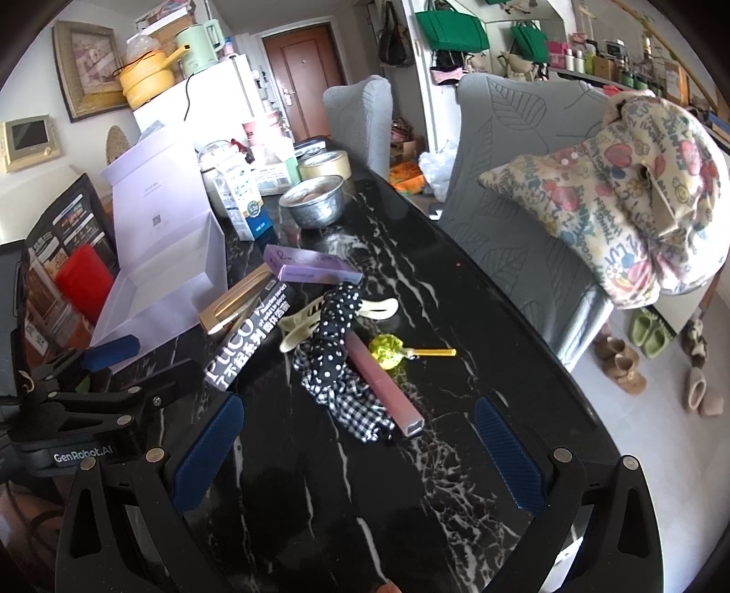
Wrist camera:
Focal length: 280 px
Looking through the camera, the green lollipop at (388, 351) is about 203mm away.
Comparing pixel (536, 255) and the pink tube at (383, 383), the more distant object is pixel (536, 255).
The estimated depth of pixel (149, 157) from the camera is 415mm.
From the viewpoint of this photo, pixel (454, 464) is 159mm away.
The estimated depth of pixel (160, 237) from the camera is 410mm.
Pixel (385, 109) lies at roughly 529mm from the camera.
Between the pink tube at (383, 383) and the green lollipop at (388, 351), the distance is 29mm.
